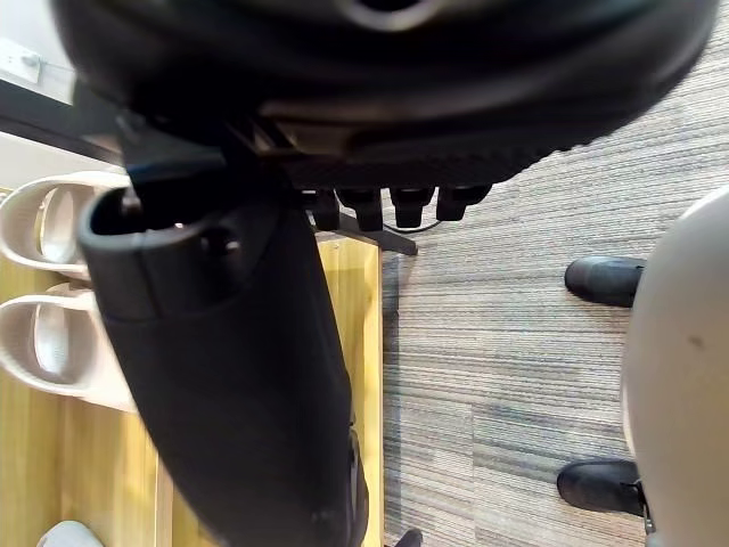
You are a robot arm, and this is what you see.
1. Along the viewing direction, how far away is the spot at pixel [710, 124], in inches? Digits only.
17.8
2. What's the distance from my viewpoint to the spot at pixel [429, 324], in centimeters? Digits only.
64.1
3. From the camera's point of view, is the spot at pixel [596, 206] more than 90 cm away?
Nope.
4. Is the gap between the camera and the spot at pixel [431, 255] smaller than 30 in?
Yep.
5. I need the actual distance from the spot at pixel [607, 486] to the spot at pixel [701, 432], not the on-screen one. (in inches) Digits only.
19.9
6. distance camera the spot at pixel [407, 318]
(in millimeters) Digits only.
667
